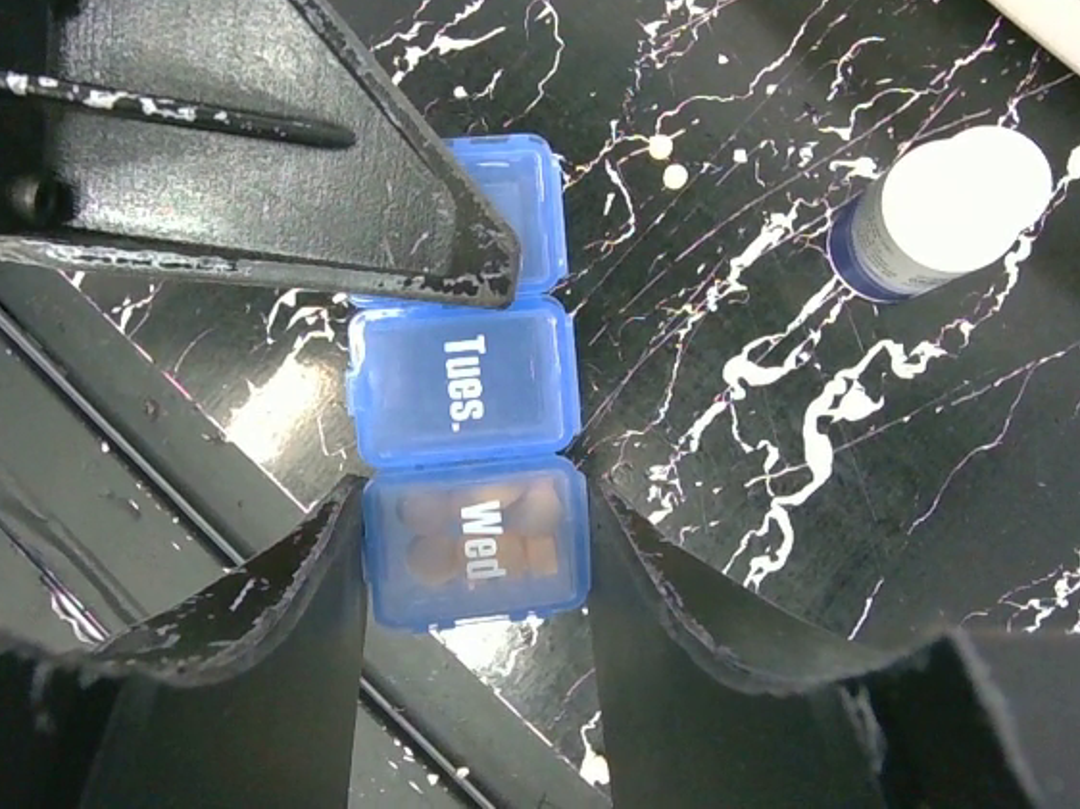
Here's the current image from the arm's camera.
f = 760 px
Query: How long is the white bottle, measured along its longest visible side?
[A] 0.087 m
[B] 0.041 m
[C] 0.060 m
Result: [A] 0.087 m
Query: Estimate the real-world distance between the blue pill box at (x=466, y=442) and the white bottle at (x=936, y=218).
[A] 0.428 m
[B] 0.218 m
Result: [B] 0.218 m
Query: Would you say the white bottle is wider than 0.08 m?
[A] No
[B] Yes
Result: [A] No
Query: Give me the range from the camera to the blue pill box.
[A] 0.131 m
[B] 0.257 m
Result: [A] 0.131 m
